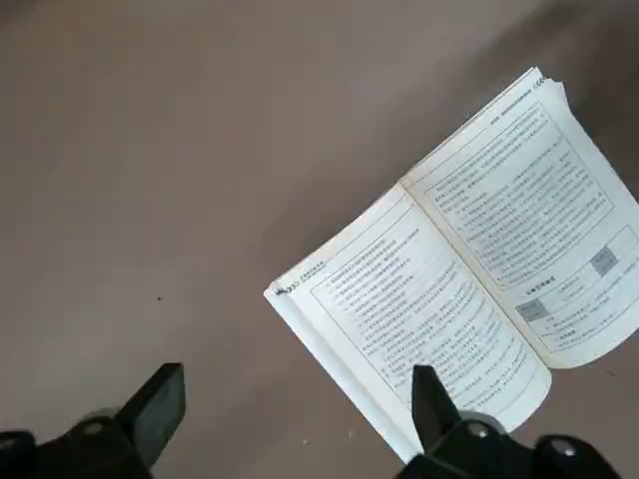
| remaining fingertip advance to the text page at pixel (520, 190) (mm) | 196 |
| the text page at pixel (520, 190) left-right offset from the fingertips (mm; use signs: + is right) | 180 |
| the book at pixel (489, 271) depth (from camera) (mm) | 352 |
| gripper-frame in-plane end effector move to the book at pixel (489, 271) (mm; positive means right and down) | (158, -1) |
